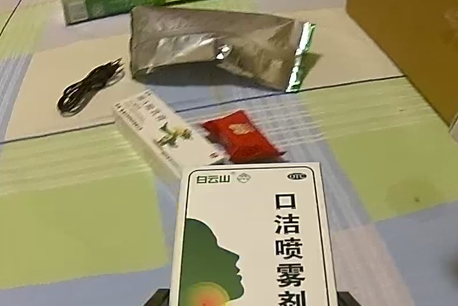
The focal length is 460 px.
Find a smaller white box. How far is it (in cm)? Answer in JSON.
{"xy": [174, 147], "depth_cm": 33.5}
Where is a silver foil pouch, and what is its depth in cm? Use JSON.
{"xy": [262, 48], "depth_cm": 41.9}
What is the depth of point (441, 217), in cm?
31.7
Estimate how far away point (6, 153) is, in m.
0.371
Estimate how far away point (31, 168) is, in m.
0.357
